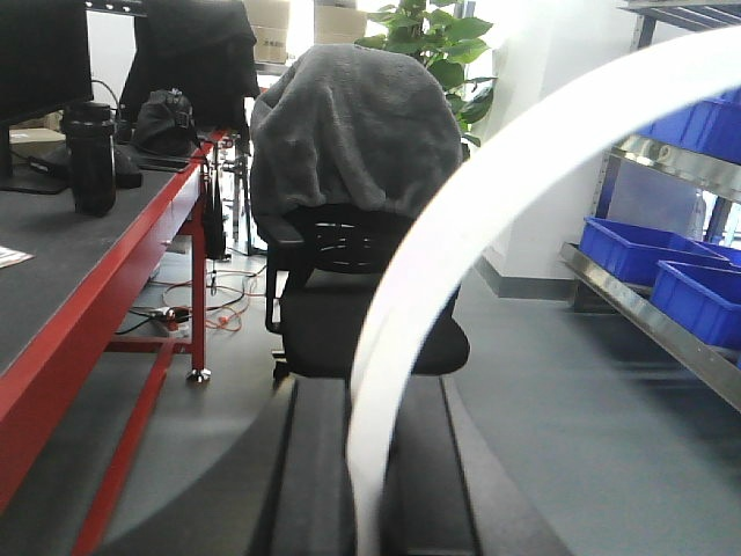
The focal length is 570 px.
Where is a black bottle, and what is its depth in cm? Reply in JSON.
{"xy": [92, 156], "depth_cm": 106.2}
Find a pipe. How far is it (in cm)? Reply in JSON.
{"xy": [400, 314], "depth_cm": 8.5}
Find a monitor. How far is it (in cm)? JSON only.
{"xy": [41, 59], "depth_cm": 120.6}
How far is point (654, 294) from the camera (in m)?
1.98
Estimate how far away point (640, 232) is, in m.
2.35
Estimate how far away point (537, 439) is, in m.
1.79
